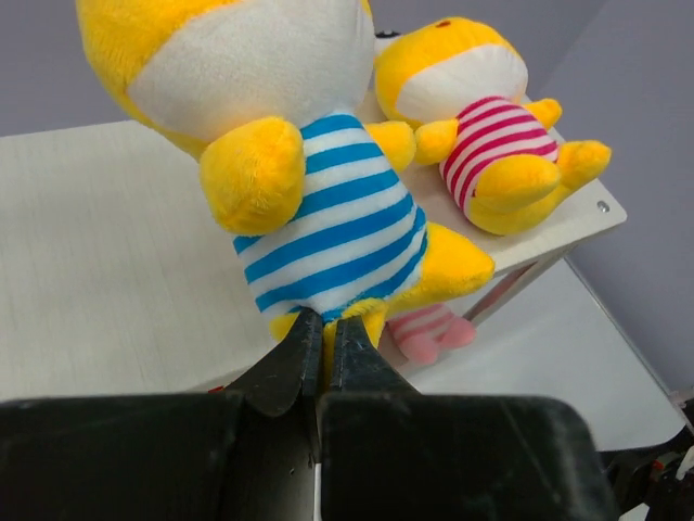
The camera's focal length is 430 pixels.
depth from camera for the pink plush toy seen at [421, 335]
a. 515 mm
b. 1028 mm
a
